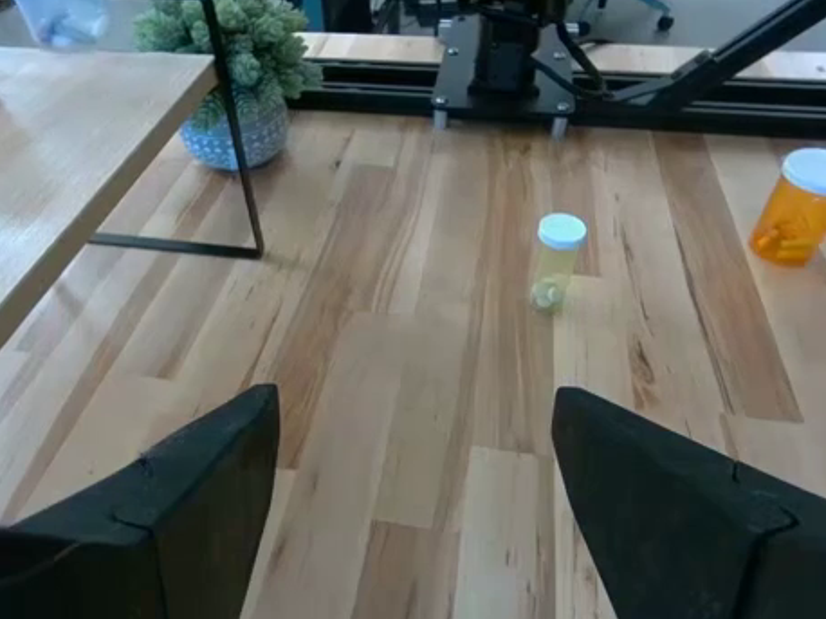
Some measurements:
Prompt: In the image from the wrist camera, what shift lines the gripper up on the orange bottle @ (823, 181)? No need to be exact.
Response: Translate 261 mm right and 11 mm up.

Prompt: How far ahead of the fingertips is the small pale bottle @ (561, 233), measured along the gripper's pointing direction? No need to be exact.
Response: I'd say 233 mm.

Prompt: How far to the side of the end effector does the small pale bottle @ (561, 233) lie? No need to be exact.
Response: Estimate: 95 mm right.

